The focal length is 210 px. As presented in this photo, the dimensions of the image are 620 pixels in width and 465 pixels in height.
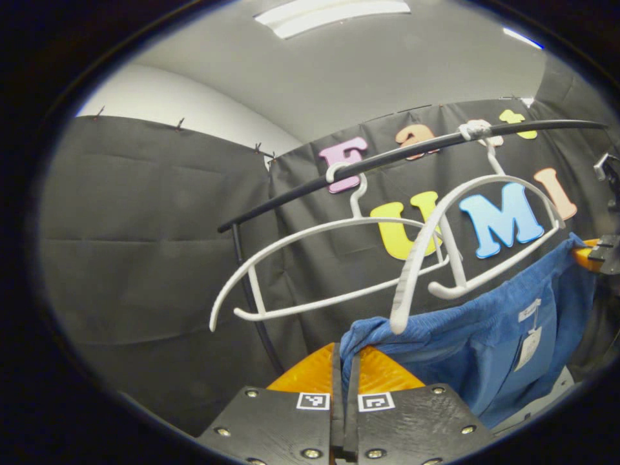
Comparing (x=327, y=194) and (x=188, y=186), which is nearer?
(x=188, y=186)

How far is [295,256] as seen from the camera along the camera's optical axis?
1.053 meters

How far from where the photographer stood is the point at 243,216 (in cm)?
38.3

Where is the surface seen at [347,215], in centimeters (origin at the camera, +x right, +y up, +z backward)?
(17.8, 9.3, -96.8)

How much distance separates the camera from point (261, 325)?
1.293ft

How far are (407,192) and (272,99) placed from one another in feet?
7.539

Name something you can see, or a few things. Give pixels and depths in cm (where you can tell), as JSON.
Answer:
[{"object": "white hanger", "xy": [474, 239]}, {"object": "black rail", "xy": [408, 152], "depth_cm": 22.1}, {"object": "blue ribbed garment", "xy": [480, 336]}]

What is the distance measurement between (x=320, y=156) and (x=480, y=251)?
103.3 centimetres

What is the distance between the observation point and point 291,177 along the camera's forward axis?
122.8 cm

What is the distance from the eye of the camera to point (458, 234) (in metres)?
0.669

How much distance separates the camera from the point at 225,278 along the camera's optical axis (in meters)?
0.829

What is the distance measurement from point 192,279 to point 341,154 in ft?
3.379

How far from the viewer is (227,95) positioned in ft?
6.113

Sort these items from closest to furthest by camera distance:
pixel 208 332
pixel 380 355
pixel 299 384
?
pixel 299 384 → pixel 380 355 → pixel 208 332

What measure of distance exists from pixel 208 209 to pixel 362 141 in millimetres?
893

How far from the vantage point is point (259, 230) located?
1.064 meters

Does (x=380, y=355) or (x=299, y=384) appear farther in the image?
(x=380, y=355)

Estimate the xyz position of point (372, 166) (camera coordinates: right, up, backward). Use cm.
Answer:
(8.1, 10.0, -25.1)
